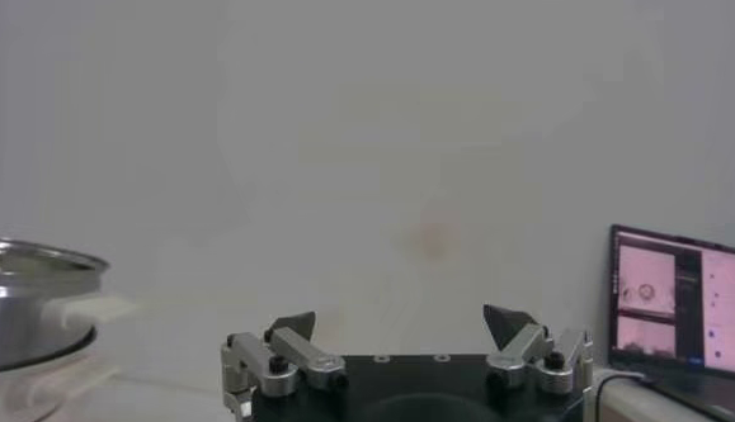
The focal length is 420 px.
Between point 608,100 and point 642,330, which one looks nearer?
point 642,330

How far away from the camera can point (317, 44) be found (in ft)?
2.56

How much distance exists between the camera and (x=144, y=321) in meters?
0.72

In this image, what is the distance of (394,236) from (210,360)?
14.96 inches

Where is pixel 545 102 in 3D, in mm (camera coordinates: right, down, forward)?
(342, -209, 792)

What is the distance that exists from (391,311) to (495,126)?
39.4 cm

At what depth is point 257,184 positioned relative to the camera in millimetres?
753

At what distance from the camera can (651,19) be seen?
82.2 centimetres

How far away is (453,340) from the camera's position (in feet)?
2.43

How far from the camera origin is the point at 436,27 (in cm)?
79.3

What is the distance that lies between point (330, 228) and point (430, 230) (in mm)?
181

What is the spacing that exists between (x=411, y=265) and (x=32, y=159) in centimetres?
69.3

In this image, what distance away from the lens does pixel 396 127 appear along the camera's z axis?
2.529 ft

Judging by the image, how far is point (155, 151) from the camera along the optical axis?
30.12 inches

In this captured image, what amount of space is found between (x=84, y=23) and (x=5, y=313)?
66.8 cm

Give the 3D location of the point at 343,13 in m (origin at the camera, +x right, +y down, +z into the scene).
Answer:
(-0.044, -0.370, 0.790)

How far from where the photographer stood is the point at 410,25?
0.79 metres

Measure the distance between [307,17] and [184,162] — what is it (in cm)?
35.1

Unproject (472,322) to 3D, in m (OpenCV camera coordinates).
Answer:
(0.191, 0.202, 0.746)
